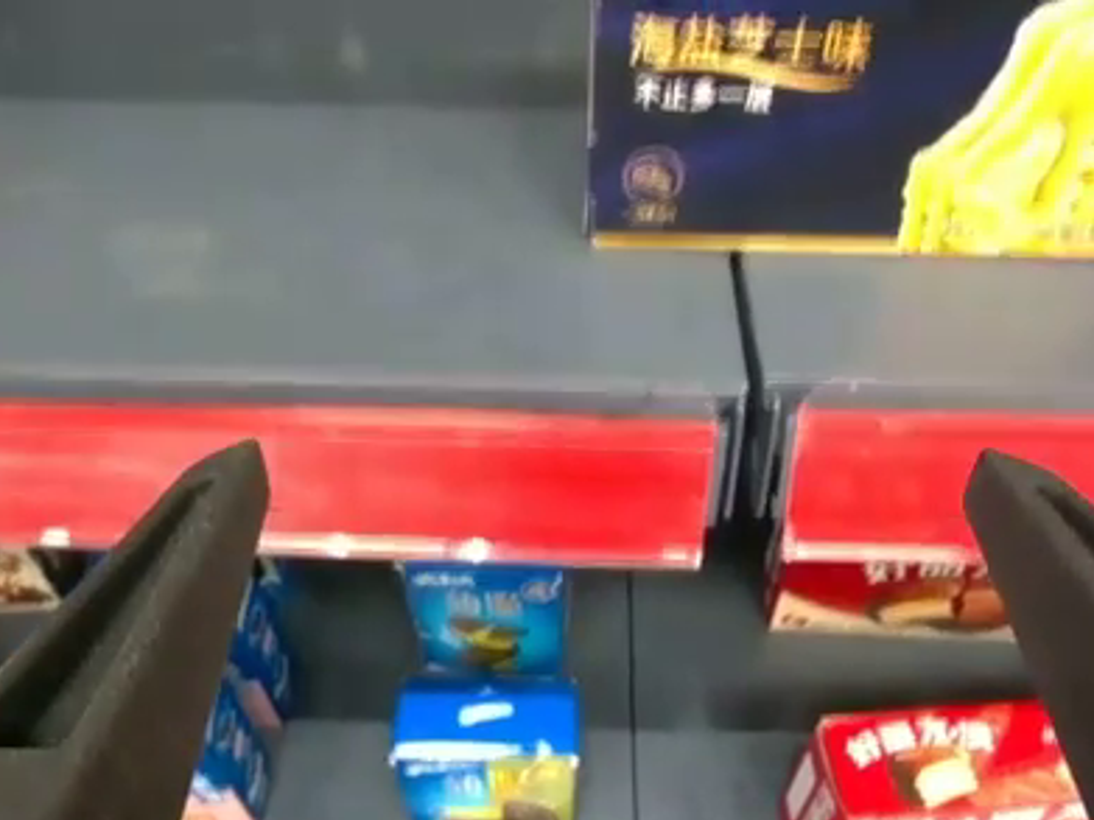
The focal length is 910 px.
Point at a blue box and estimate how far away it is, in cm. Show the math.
Pixel: (485, 757)
Endpoints: (390, 757), (577, 762)
Span in the image = √((577 - 390)² + (762 - 757)²) = 187 px
True span ≈ 9.7 cm
Distance = focal length × true span / span in the image = 910 × 9.7 / 187 = 47.2 cm
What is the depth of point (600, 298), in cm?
25.8
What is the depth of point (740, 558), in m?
0.68
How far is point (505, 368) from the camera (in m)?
0.24
